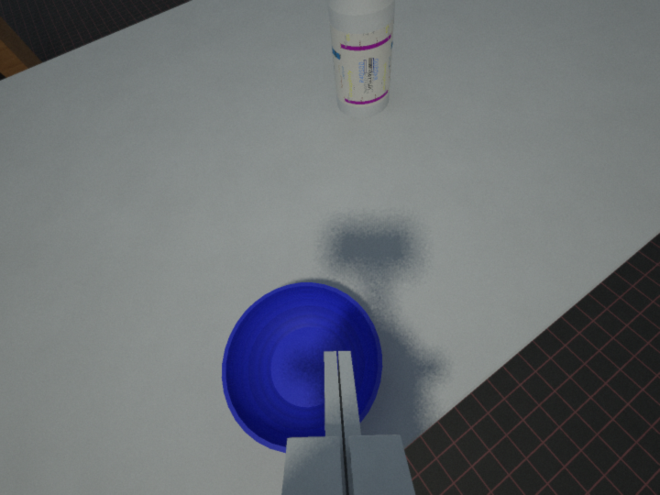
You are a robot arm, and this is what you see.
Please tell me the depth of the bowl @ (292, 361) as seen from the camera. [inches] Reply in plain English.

Close to 9.9in.

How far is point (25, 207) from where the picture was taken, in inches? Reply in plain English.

Depth: 14.6in.

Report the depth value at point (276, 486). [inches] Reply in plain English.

Its depth is about 8.5in.

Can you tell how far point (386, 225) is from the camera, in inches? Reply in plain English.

Depth: 12.1in.

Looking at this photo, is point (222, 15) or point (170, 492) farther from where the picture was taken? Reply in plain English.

It would be point (222, 15).

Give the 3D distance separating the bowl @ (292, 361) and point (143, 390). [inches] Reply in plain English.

Just about 4.9in.

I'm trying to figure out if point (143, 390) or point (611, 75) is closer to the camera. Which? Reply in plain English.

Point (143, 390) is in front.

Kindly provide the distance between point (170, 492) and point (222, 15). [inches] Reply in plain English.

roughly 26.1in

